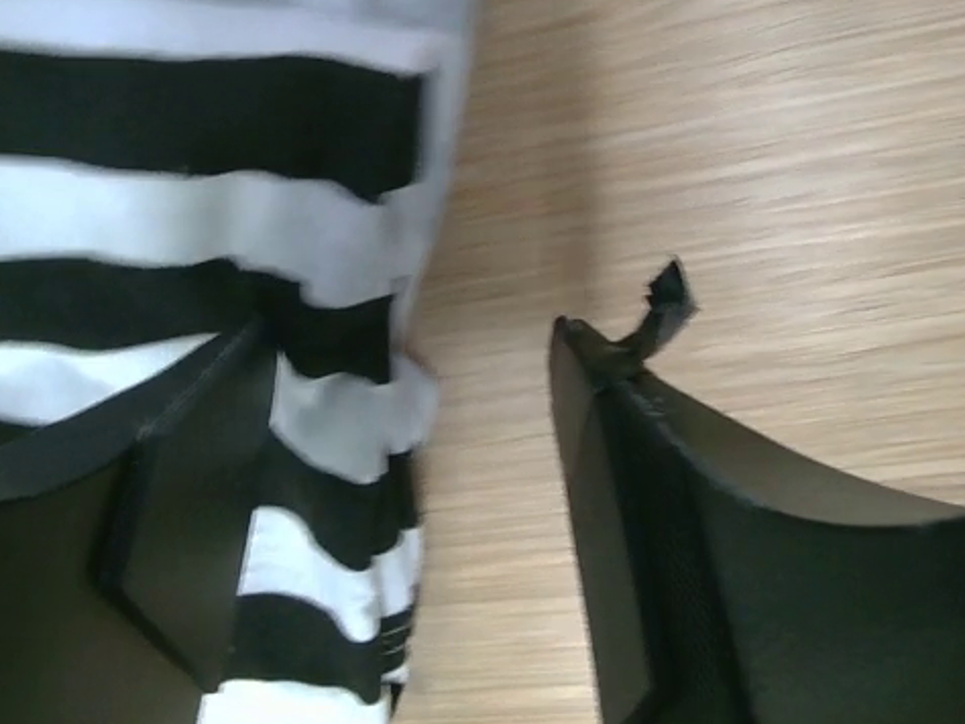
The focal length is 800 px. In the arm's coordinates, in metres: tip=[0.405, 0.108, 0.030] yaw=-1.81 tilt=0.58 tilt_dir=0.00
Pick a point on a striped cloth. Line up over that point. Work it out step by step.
Striped cloth: at (117, 94)
Spot straight below the gripper: (420, 315)
Gap right in the picture ≈ -0.049 m
Gap up in the picture ≈ 0.046 m
Picture right, in the arm's axes = (cos(yaw), sin(yaw)) = (cos(-1.81), sin(-1.81)) = (-0.237, -0.972)
Picture up, in the arm's axes = (-sin(yaw), cos(yaw)) = (0.972, -0.237)
Move = gap right * picture right + gap up * picture up = -0.049 * (-0.237, -0.972) + 0.046 * (0.972, -0.237) = (0.056, 0.037) m
Target = tip + move = (0.405, 0.108) + (0.056, 0.037) = (0.461, 0.145) m
Distance to move = sqrt(0.056^2 + 0.037^2) = 0.067 m
Lined up before the move (within 0.02 m)? 0.067 >= 0.02, so no
